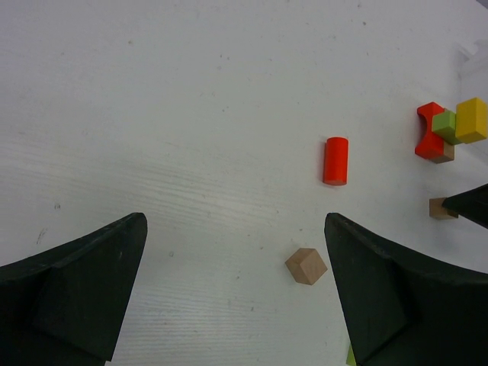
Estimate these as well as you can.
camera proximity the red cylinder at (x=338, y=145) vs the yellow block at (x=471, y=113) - The red cylinder
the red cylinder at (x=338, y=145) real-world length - 5 cm
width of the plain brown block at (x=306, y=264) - 3 cm
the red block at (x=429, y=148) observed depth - 41 cm
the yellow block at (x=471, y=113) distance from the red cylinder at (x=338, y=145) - 21 cm
